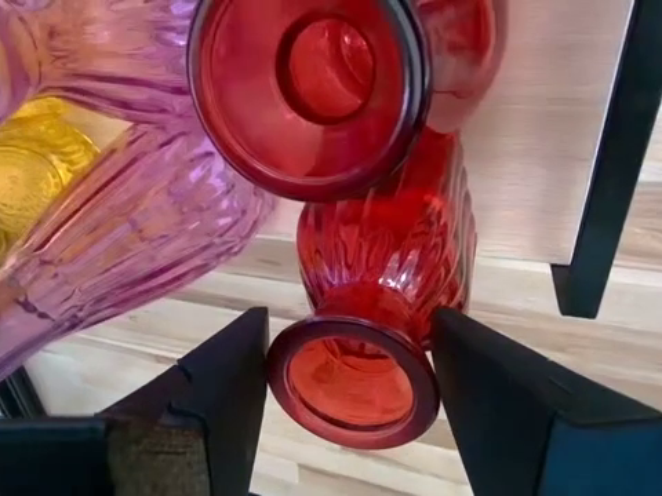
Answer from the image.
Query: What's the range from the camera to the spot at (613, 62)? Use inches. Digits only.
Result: 5.7
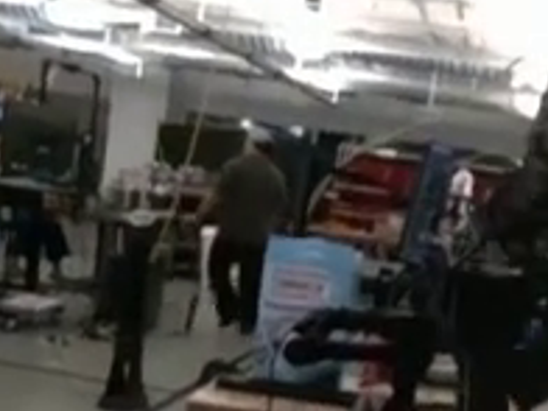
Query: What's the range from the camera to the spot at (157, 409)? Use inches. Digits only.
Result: 175.8
